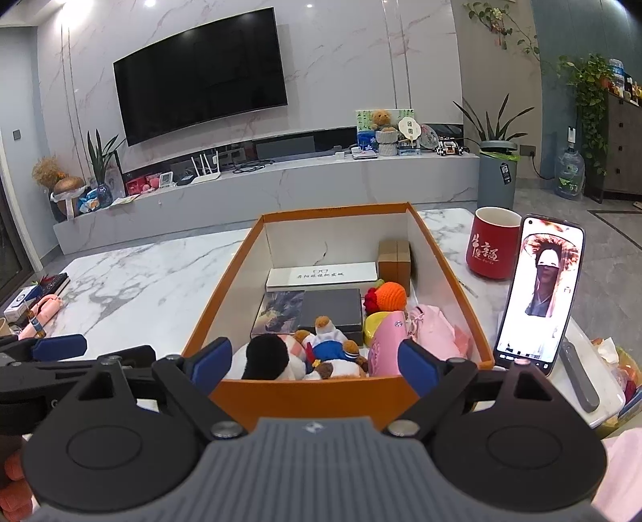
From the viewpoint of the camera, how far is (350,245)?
0.455 m

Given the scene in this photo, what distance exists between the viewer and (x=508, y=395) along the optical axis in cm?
6.4

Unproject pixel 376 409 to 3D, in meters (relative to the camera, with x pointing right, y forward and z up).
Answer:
(0.035, 0.187, -0.091)

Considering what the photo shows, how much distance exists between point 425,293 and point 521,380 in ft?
0.900

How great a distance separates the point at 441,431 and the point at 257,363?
183 mm

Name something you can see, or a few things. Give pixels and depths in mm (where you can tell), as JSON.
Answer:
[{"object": "red mug", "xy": [492, 249]}, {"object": "pink pouch", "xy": [431, 325]}, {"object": "white case", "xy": [321, 275]}, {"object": "plush toy", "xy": [321, 353], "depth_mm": 273}, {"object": "orange knitted ball", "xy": [391, 295], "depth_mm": 359}]

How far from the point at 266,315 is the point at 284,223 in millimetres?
150

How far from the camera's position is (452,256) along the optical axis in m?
0.487

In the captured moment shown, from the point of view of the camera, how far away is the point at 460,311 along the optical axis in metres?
0.224

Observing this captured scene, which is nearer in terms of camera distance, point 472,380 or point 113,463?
point 113,463

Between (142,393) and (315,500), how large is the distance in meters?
0.070

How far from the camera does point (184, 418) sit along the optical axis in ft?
0.204

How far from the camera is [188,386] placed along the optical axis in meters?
0.072

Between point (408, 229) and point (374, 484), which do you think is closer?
point (374, 484)

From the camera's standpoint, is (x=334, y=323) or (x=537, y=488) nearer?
(x=537, y=488)

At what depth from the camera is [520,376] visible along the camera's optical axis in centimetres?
7.4

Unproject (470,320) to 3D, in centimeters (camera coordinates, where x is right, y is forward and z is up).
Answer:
(10.7, 20.1, -3.3)

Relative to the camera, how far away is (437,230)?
1.915ft
